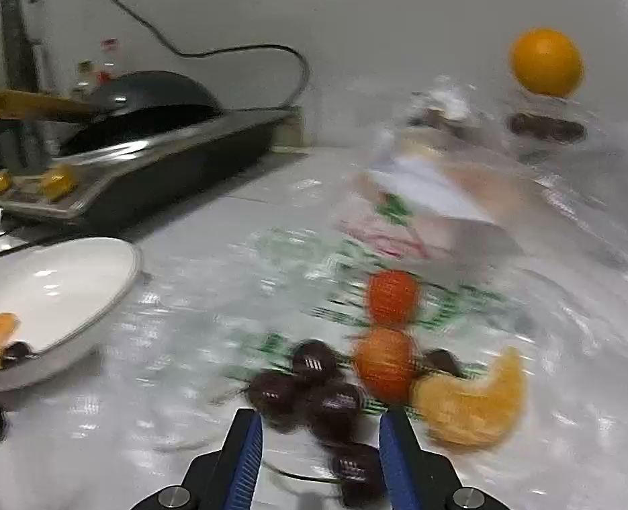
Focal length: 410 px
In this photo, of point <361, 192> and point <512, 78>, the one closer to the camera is point <361, 192>.
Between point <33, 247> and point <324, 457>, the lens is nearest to point <324, 457>.
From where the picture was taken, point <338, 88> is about 67.4 centimeters away.
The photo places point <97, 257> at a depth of 32.4 centimeters.
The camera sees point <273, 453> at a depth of 16.9 centimeters.
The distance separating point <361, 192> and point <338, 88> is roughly 48.7 centimeters.
